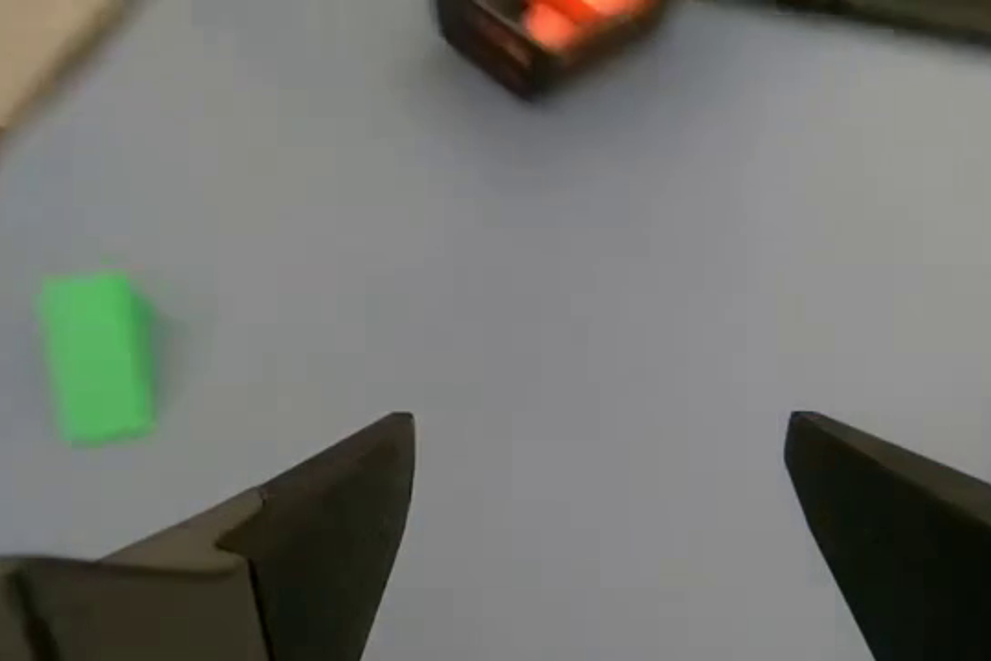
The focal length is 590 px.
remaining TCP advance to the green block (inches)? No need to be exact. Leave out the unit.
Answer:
5
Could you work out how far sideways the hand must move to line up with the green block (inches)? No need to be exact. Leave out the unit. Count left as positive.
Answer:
7
